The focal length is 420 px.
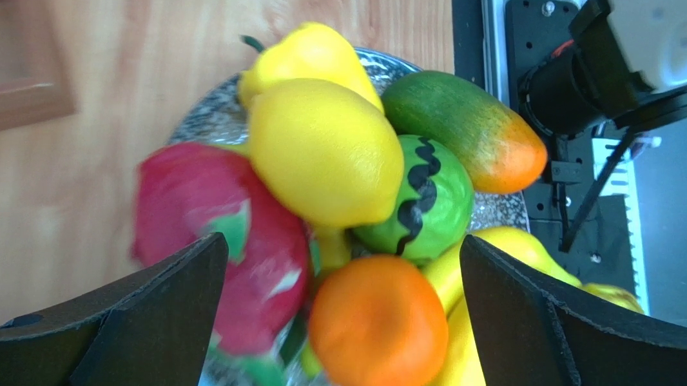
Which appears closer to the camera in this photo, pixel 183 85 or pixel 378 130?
pixel 378 130

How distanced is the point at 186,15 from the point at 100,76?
77mm

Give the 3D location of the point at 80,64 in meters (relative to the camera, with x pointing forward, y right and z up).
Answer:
(0.293, -0.185, 0.090)

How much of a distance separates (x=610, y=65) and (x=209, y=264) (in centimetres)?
24.4

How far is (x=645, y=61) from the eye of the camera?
0.218 m

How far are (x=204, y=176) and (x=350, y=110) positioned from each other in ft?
0.256

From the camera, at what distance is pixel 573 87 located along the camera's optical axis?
0.973ft

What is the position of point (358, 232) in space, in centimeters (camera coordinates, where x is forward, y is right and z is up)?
(24.9, 0.9, -2.3)

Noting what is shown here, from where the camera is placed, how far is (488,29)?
1.216 ft

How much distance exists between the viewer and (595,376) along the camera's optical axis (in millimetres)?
70

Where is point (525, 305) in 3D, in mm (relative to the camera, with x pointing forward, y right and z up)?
(97, 42, -26)

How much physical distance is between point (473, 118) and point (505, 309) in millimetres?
187

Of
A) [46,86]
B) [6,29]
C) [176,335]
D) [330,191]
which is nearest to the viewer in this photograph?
[176,335]

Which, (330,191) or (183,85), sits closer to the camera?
(330,191)

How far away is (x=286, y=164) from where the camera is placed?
194 millimetres

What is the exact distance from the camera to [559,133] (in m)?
0.340

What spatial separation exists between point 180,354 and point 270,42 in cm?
26.7

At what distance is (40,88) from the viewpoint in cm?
24.4

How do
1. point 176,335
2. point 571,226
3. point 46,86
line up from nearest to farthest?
point 176,335
point 46,86
point 571,226

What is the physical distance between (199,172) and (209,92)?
12.2cm

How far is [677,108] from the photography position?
0.241 meters

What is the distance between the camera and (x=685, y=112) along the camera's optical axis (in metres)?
0.241

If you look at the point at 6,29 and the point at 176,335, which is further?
the point at 6,29
